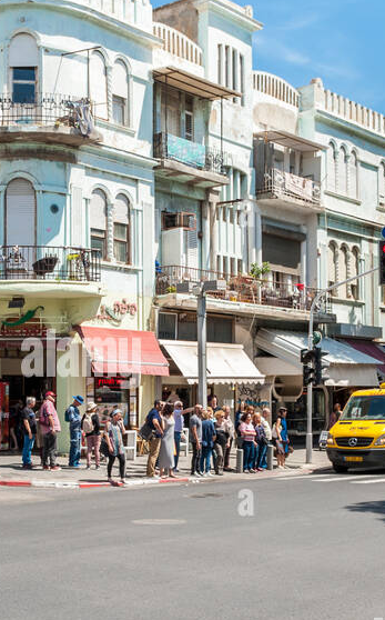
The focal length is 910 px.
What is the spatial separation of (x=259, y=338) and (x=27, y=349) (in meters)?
11.0

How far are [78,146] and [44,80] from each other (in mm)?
2117

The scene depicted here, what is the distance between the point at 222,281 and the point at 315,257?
7.60 m

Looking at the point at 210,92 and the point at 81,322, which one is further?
the point at 210,92

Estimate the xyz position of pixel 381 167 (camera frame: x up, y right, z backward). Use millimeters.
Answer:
(6629, 8792, -45577)

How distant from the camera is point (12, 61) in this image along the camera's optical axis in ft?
90.8

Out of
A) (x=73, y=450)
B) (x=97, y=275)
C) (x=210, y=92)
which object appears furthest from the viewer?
(x=210, y=92)

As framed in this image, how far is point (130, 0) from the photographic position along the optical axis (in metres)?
30.8

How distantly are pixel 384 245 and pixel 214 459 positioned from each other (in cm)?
705

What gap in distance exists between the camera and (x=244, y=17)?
36266 millimetres

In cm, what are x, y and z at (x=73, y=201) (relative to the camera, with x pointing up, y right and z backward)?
(326, -362, -2786)

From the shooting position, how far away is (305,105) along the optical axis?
40.5m

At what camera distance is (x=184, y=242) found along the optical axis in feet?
104

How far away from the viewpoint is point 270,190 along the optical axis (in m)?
36.0

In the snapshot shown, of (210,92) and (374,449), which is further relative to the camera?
(210,92)

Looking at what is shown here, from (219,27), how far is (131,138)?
7.65 metres

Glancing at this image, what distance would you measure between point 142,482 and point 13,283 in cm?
725

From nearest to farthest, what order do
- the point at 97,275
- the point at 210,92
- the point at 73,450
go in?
1. the point at 73,450
2. the point at 97,275
3. the point at 210,92

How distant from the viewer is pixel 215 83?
1297 inches

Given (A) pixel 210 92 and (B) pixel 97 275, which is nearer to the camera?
(B) pixel 97 275

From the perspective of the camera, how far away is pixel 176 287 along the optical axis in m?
30.5

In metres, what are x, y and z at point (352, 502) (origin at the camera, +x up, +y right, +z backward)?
(-3.54, 2.91, -16.87)

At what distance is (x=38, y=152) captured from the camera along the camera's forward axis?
27.4 metres
